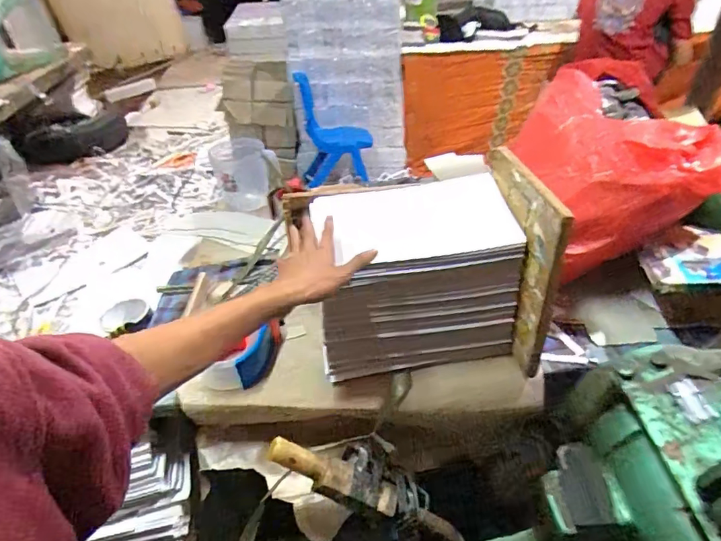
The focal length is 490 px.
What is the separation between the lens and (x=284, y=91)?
217.7 cm

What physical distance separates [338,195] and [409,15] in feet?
6.379

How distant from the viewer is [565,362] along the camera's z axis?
76.5cm

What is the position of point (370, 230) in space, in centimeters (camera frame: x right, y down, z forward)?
(2.1, -7.4, 90.1)

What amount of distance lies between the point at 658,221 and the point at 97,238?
221.2cm

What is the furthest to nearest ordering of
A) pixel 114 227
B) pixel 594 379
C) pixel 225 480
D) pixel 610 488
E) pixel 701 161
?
1. pixel 114 227
2. pixel 225 480
3. pixel 701 161
4. pixel 594 379
5. pixel 610 488

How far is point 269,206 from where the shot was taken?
4.198 ft

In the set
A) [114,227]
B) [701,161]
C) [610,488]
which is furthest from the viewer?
[114,227]

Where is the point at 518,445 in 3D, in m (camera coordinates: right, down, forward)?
(0.311, 0.342, 0.925)

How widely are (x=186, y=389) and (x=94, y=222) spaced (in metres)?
1.848

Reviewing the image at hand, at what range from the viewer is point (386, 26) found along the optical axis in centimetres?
215.3

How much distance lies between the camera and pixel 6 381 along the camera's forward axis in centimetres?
28.3

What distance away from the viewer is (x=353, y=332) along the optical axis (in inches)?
29.34

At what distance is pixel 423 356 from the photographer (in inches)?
30.27

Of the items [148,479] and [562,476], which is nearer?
[562,476]

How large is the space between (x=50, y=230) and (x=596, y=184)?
87.40 inches

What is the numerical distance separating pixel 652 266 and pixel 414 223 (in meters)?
0.408

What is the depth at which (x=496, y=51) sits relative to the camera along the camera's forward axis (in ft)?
7.730

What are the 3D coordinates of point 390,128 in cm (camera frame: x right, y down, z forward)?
(15.3, -69.8, 238.9)

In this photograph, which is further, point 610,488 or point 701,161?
point 701,161

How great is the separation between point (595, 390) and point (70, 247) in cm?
224.9

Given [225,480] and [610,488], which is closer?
[610,488]

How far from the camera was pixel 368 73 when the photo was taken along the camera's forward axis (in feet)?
7.286
